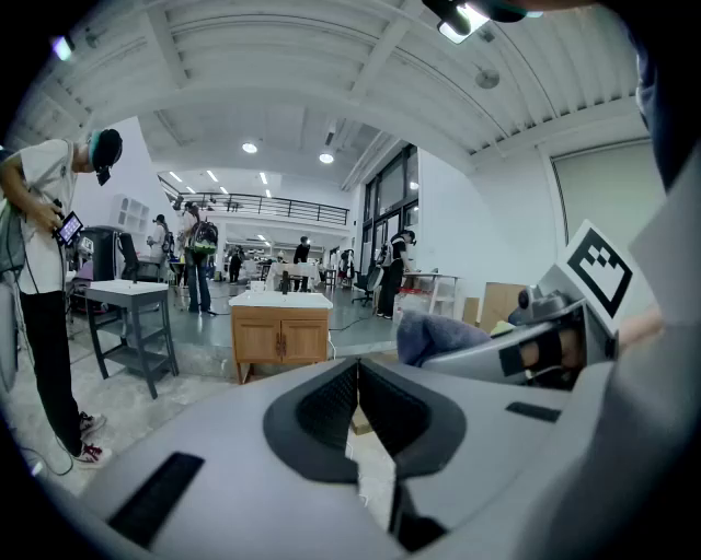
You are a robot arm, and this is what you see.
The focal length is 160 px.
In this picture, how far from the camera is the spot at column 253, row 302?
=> 85.0 cm from the camera.
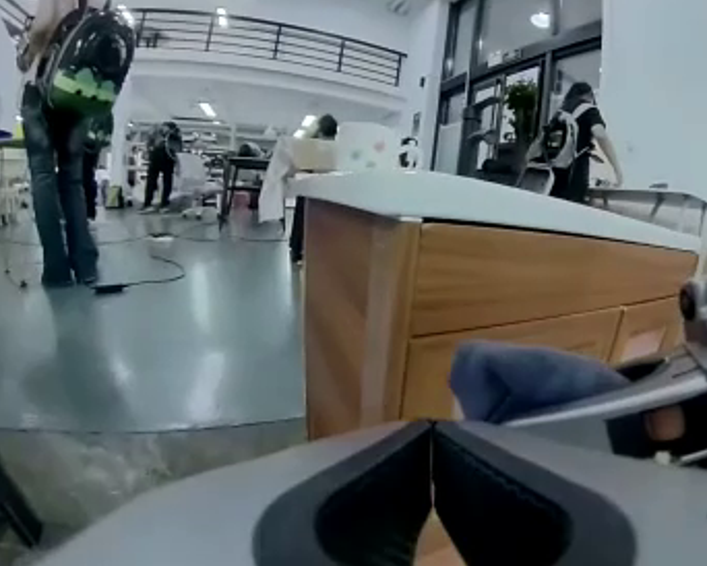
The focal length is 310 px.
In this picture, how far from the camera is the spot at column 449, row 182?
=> 16.4 cm from the camera.
